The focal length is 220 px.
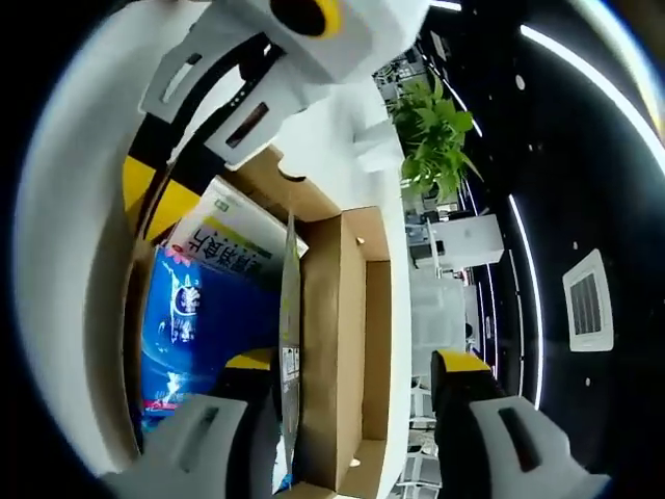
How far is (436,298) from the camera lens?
0.967m

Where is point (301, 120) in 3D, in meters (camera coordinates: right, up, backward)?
(-0.082, 0.244, -0.344)

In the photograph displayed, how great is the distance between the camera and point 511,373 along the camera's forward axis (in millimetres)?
3663

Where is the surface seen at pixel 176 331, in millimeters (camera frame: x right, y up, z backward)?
(-94, -43, -88)

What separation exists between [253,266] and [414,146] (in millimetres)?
499

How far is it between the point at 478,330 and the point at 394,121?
20.367ft

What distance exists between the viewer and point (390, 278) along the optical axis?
1.125ft

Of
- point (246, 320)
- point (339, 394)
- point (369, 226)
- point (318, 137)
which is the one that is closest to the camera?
point (246, 320)

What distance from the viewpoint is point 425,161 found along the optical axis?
50.3 centimetres

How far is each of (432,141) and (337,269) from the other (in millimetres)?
463

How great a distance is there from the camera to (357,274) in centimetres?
28.1

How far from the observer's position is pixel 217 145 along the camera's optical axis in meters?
0.082

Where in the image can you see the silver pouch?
[288, 312]

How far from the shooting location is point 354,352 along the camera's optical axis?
0.237 metres

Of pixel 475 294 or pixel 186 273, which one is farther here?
pixel 475 294

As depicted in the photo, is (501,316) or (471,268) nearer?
(501,316)

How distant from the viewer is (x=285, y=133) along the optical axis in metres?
0.297

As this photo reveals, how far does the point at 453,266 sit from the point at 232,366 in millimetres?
5812
